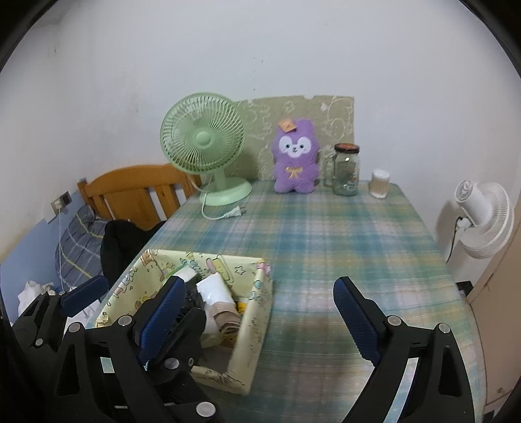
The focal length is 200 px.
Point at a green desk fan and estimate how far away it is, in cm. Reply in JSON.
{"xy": [203, 129], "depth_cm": 42.6}
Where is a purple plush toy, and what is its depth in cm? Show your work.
Location: (295, 149)
Endpoints: (273, 156), (316, 156)
Apparent size = 316 - 273 = 43 px
True size ≈ 12.5 cm
Distance = focal length · true size / apparent size = 200 · 12.5 / 43 = 58.1 cm
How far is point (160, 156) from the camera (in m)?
0.719
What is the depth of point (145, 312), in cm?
7.5
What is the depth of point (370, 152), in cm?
55.1
